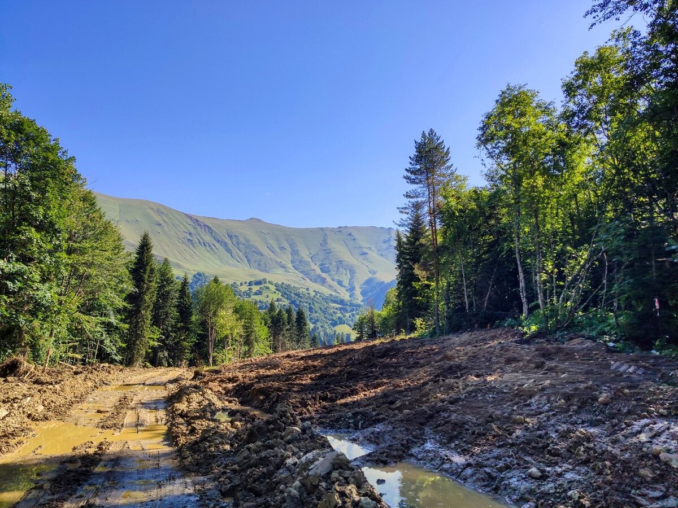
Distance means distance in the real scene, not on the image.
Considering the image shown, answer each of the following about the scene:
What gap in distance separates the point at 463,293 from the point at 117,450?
3641 centimetres

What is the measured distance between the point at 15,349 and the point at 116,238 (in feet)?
58.6

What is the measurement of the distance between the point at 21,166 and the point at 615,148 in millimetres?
26556

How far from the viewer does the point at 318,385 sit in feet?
49.4

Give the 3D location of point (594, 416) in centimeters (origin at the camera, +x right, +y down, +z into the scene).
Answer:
(516, 328, 685)

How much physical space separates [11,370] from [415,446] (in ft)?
66.6

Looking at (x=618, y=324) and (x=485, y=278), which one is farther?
(x=485, y=278)

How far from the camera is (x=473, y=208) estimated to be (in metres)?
33.4

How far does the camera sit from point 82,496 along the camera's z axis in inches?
233

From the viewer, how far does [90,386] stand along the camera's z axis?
18.5 meters

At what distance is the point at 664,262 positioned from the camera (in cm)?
1184

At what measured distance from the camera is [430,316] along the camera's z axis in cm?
4453

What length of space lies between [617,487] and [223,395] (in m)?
15.6

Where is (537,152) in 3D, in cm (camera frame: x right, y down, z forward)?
(1149, -592, 1969)

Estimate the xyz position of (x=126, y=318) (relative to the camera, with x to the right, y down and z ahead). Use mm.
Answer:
(-23930, 7214, 38156)

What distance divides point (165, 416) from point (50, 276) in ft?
48.3

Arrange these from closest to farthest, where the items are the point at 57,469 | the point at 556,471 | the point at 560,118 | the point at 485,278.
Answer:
the point at 556,471 → the point at 57,469 → the point at 560,118 → the point at 485,278

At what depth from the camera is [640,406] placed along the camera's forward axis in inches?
259

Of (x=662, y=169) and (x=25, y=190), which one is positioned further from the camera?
(x=25, y=190)

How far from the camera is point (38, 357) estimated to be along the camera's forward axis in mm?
22188

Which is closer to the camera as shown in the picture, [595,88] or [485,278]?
[595,88]

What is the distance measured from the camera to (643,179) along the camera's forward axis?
1237 centimetres

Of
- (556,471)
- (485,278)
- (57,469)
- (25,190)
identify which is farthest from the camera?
(485,278)
